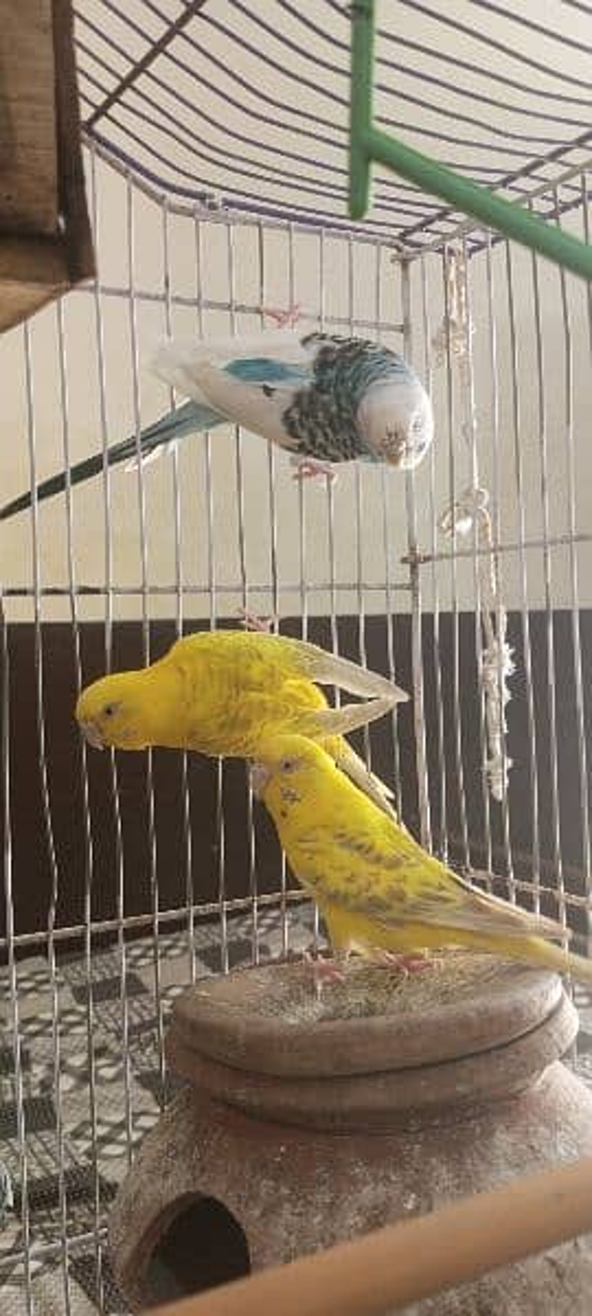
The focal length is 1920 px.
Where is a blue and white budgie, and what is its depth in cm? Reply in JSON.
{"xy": [310, 393], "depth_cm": 74.8}
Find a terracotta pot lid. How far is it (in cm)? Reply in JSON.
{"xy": [360, 1014], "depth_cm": 73.4}
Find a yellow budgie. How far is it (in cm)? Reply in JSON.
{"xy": [235, 700], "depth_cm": 77.3}
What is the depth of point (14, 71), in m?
0.526
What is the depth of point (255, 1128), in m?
0.710
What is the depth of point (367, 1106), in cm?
68.3
